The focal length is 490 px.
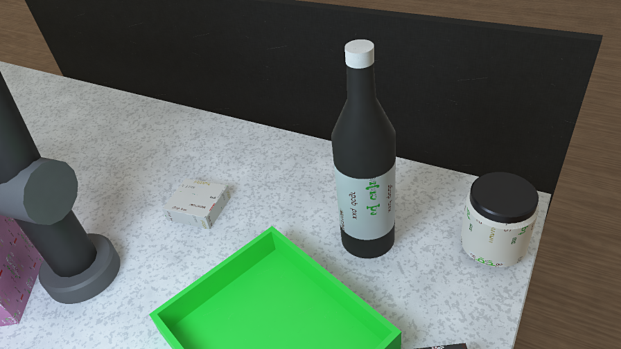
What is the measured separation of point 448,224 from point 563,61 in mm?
327

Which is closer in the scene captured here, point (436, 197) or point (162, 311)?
point (162, 311)

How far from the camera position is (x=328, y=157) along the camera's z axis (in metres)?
0.845

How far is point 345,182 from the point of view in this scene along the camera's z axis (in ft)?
1.947

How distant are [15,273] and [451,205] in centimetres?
62.0

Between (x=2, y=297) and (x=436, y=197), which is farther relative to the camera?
(x=436, y=197)

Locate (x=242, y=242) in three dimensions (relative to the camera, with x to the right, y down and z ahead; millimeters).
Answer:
(-100, 100, 723)

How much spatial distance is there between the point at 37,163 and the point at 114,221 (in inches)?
9.48

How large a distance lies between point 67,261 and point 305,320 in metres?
0.323

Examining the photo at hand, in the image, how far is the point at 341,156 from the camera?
569 millimetres

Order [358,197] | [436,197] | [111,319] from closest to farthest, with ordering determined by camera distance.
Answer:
[358,197], [111,319], [436,197]

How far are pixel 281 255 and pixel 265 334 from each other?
0.397ft

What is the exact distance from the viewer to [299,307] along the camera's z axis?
2.061 ft

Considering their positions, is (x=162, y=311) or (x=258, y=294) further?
(x=258, y=294)

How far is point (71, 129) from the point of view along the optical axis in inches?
39.27

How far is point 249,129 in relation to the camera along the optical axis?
3.055 feet

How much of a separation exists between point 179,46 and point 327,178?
23.38 inches

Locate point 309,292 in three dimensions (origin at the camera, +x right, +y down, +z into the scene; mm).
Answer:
(-1, 155, 643)

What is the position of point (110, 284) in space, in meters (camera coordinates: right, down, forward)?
(-0.281, 0.155, 0.691)

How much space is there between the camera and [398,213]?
2.403 feet

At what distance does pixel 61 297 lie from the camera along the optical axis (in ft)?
2.165

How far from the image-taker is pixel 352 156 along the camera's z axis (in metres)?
0.557

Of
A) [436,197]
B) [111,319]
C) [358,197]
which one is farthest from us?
[436,197]
